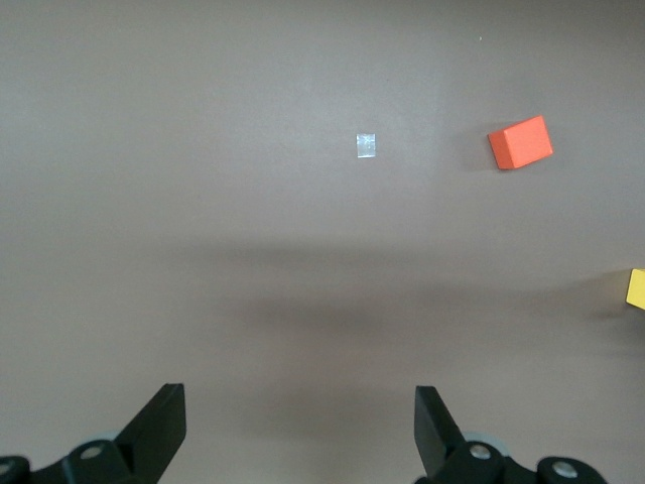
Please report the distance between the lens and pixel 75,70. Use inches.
approximately 19.7 inches
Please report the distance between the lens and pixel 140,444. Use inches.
approximately 4.5 inches
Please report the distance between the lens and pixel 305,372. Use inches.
approximately 22.7 inches
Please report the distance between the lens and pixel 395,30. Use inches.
approximately 19.2 inches
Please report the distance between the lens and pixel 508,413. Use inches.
approximately 23.0 inches
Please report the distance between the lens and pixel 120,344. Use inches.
approximately 22.5 inches
